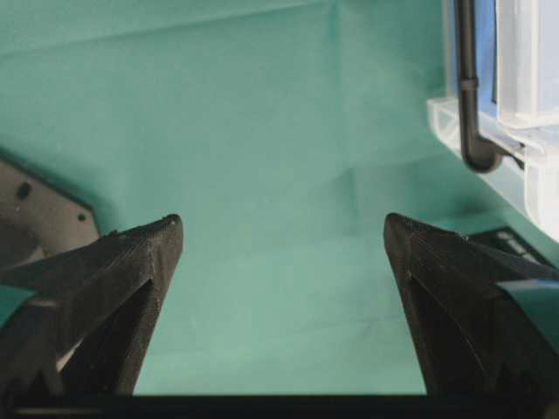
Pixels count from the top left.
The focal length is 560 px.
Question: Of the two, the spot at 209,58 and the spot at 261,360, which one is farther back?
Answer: spot at 261,360

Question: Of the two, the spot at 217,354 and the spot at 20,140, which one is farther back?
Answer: spot at 217,354

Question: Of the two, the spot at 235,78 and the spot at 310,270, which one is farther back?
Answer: spot at 310,270

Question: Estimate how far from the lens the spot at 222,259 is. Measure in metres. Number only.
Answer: 0.407

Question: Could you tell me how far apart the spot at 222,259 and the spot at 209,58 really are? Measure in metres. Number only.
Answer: 0.143

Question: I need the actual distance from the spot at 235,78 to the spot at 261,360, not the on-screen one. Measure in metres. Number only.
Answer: 0.223

